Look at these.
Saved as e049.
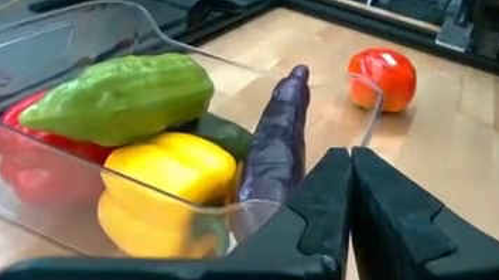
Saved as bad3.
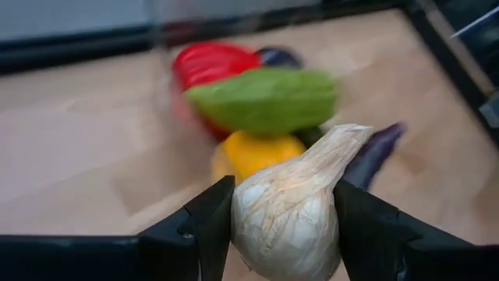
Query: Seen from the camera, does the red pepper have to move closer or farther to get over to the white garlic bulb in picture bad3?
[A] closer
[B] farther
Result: [A]
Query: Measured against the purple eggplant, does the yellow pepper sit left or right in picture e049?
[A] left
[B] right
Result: [A]
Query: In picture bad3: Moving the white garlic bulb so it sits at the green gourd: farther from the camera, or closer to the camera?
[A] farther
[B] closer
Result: [A]
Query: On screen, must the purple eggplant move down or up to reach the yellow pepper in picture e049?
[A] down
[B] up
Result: [A]
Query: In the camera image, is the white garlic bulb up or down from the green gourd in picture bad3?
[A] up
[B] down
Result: [B]
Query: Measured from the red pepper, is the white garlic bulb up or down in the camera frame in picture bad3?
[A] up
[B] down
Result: [B]
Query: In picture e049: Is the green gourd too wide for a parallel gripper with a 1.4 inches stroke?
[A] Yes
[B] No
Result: [A]
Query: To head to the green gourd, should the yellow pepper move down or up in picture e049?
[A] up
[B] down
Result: [A]
